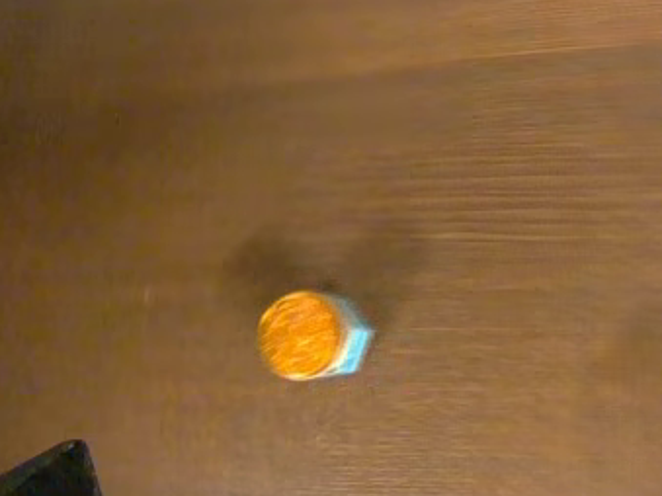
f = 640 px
Seen from the camera, the surface at (x=559, y=405) lies at a depth of 0.302 metres.
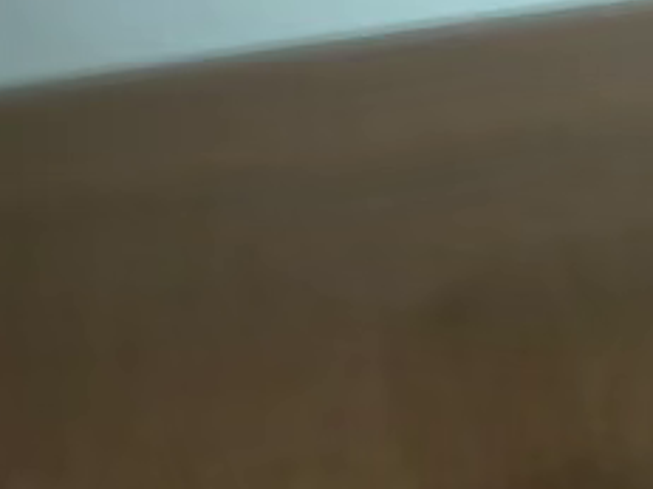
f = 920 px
Seen from the camera, the surface at (x=402, y=196) lies at a depth of 0.449 metres.
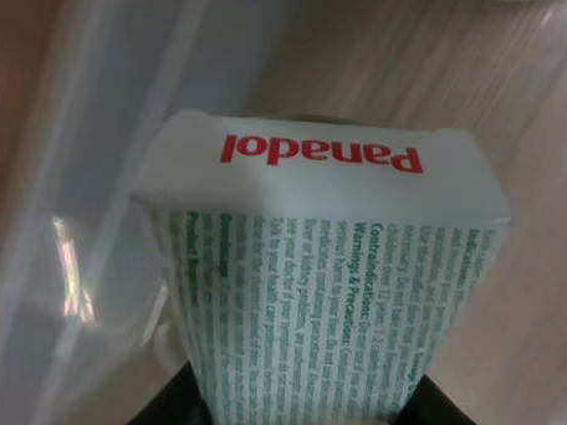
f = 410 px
Seen from the camera, the surface at (x=203, y=357) lies at a depth of 0.063 metres.
